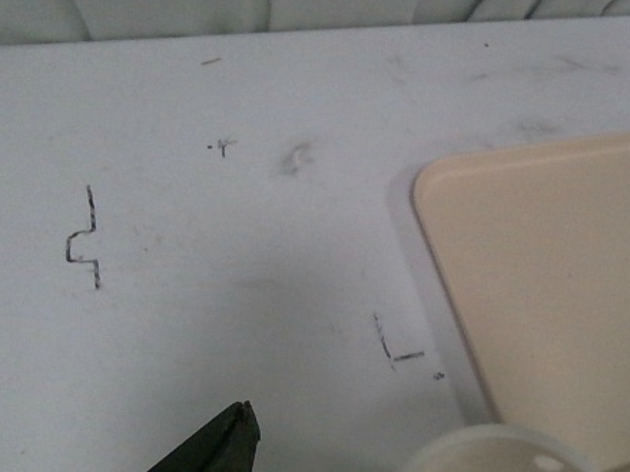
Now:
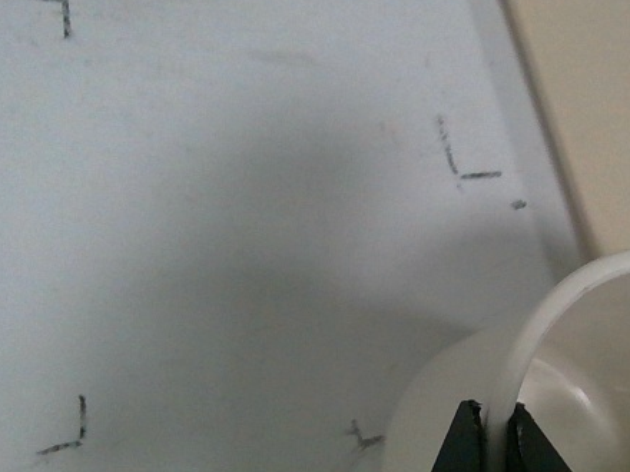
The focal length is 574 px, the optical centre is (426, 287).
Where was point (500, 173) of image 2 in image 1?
[423, 353]
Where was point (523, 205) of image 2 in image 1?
[442, 376]
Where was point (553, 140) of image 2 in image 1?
[461, 323]
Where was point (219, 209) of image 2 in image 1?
[213, 407]
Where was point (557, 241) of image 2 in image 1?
[470, 401]
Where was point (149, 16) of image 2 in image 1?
[156, 264]
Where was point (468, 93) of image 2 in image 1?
[395, 293]
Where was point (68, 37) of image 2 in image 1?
[98, 289]
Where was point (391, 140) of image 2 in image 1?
[339, 337]
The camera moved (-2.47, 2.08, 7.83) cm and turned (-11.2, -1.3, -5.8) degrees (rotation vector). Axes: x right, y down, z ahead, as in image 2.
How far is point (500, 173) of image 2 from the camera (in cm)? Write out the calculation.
In image 1: (423, 353)
Lens distortion: small
Without the rotation = (423, 353) rotated by (11.2, 1.3, 5.8) degrees = (435, 241)
Disparity in y = 241 − 173 = 68 px
Pixels from centre = 241 − 287 = -46 px
Depth = (focal length × move down − pixels from centre × move ahead) / disparity = (574 × 2.08 − (-46) × 7.83) / 68 = (1193.92 − (-360.18)) / 68 = 1554.1 / 68 = 22.9 cm
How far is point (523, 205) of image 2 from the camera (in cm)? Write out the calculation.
In image 1: (442, 376)
Lens distortion: small
Without the rotation = (442, 376) rotated by (11.2, 1.3, 5.8) degrees = (451, 265)
Disparity in x = 451 − 523 = -72 px
Pixels from centre = 451 − 426 = 25 px
Depth = (focal length × move right − pixels from centre × move ahead) / disparity = (574 × (-2.47) − 25 × 7.83) / (-72) = (-1417.78 − 195.75) / (-72) = -1613.53 / (-72) = 22.4 cm
